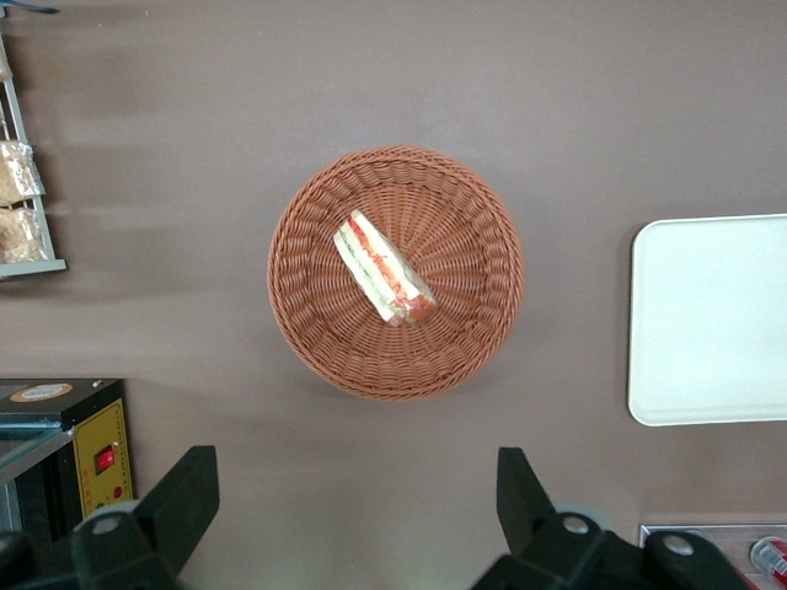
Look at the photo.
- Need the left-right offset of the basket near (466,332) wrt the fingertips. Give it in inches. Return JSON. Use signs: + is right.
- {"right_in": 4.0}
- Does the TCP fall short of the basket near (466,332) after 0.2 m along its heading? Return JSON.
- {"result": true}
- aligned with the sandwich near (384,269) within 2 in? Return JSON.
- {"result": true}
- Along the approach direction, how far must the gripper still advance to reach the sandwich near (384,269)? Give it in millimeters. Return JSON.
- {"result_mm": 344}
